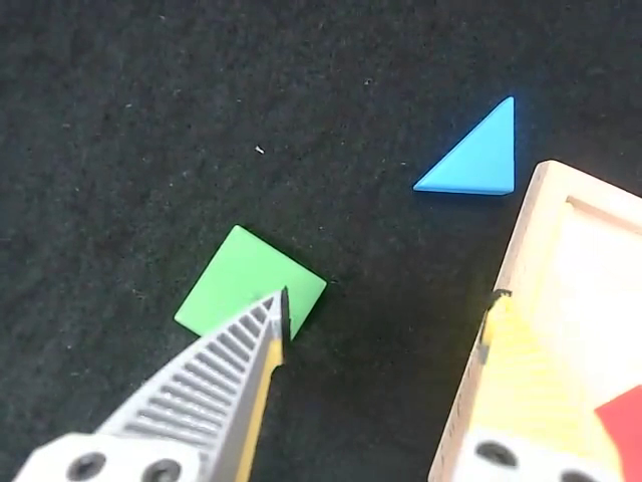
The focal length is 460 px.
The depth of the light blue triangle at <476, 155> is 16.0 cm.
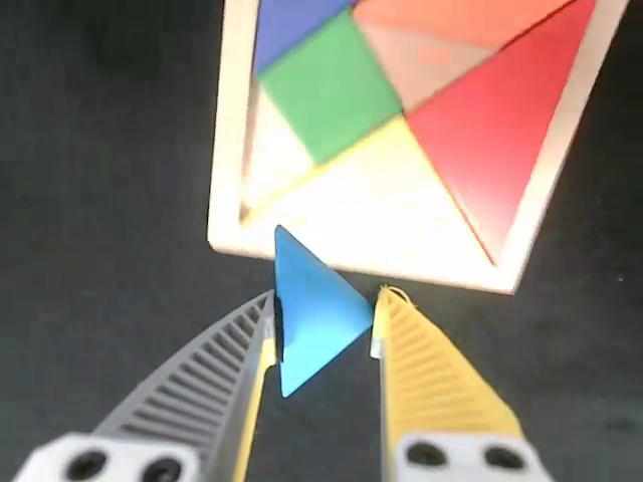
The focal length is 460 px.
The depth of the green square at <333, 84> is 15.7 cm.
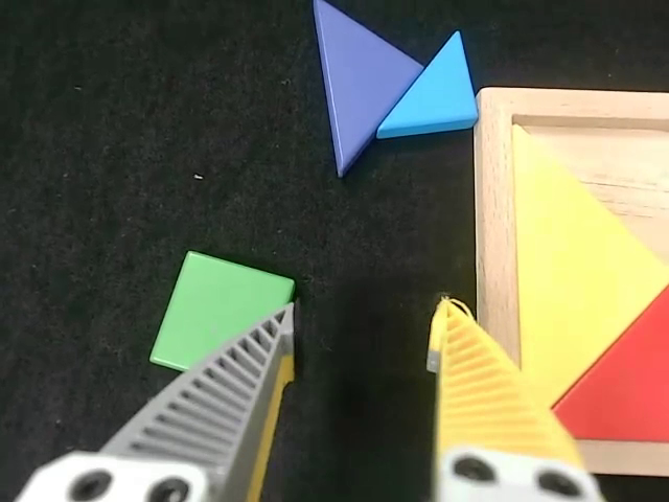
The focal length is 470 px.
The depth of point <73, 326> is 15.3 cm.
